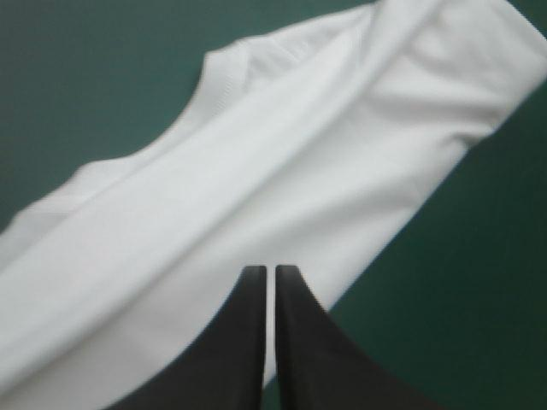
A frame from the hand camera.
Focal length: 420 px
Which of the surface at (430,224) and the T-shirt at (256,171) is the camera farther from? The surface at (430,224), I'd say.
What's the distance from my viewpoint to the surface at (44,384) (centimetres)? Around 21.0 centimetres.
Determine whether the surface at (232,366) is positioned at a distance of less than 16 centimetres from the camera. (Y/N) Y
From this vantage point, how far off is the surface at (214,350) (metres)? Approximately 0.075 metres.
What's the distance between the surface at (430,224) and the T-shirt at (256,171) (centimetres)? Somewhere around 13.5 centimetres.
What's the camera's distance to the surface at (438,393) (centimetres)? It's roughly 27.3 centimetres from the lens.
